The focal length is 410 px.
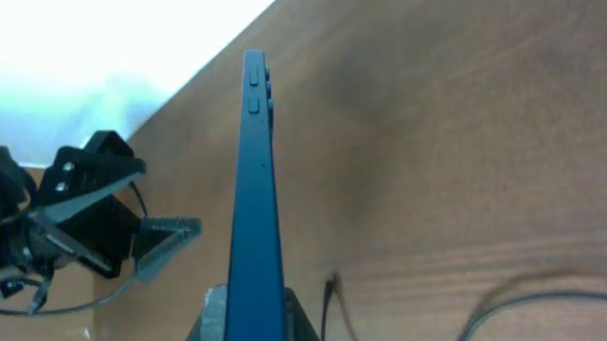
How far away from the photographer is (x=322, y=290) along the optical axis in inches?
18.04

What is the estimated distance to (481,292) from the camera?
34.3cm

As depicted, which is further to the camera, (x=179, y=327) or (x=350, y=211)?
(x=179, y=327)

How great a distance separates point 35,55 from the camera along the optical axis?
1.961ft

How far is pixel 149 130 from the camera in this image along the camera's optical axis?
84.2 centimetres

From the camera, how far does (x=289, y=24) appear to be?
55.0 centimetres

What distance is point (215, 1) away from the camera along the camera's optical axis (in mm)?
564

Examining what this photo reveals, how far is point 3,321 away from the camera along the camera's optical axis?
83.0 centimetres

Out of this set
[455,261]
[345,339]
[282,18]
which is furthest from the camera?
[282,18]

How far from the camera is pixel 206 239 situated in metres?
0.64

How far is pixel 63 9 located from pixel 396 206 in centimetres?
50.7

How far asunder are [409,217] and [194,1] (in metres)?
0.41

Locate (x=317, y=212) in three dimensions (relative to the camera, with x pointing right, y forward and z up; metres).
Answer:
(0.015, 0.476, -0.049)

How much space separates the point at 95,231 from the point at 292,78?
12.12 inches

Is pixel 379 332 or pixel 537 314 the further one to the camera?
pixel 379 332

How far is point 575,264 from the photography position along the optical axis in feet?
0.99

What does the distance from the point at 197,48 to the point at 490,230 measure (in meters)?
0.52

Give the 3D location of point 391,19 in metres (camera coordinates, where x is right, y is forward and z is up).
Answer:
(0.092, 0.432, 0.160)

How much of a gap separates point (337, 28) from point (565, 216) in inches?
12.03

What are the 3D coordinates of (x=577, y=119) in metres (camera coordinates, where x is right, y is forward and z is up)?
(0.196, 0.310, 0.037)

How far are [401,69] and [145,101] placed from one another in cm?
55.9

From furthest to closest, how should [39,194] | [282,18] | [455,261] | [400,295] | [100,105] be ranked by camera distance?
[100,105] → [282,18] → [400,295] → [455,261] → [39,194]

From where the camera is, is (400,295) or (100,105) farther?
(100,105)
